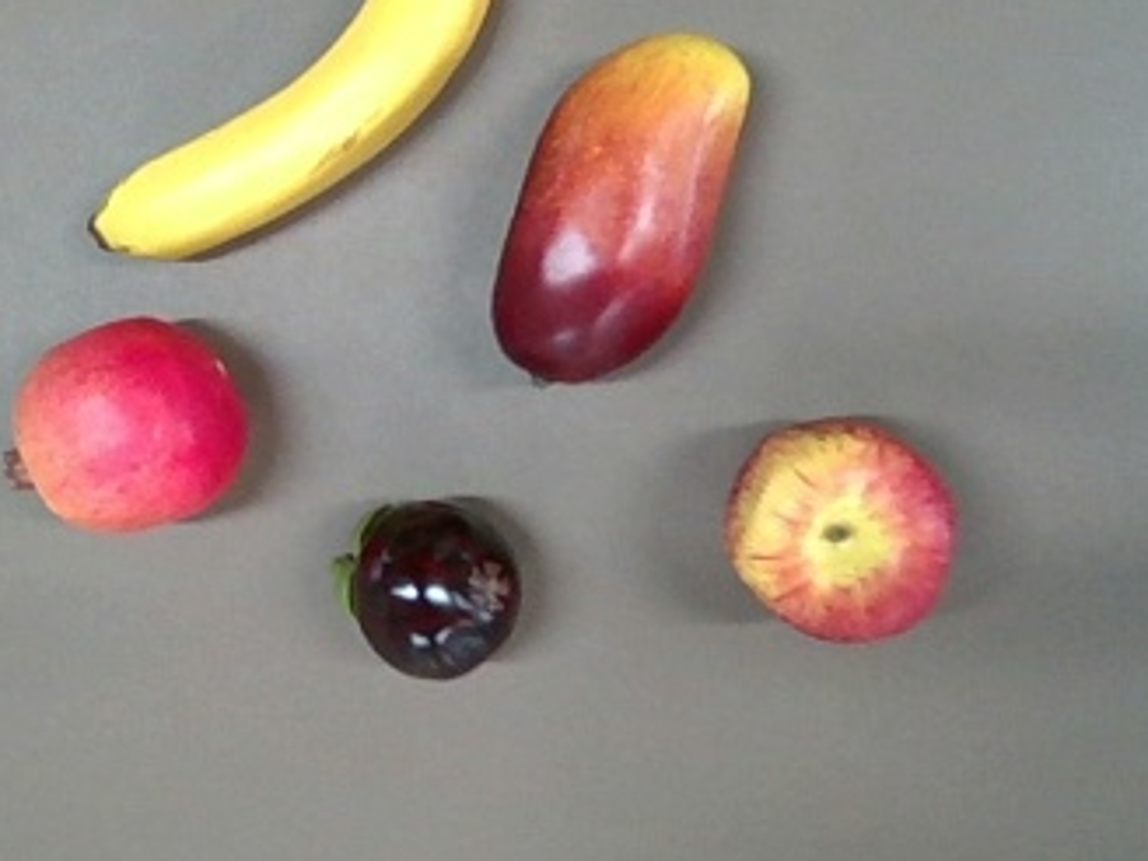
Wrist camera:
Question: If the yellow banana swapped spots with whatever lies at the centre of the frame, would the yellow banana head right or left?
Answer: right

Question: As a diptych made by cutting this image in two, which panel shows the yellow banana, left or right?
Answer: left

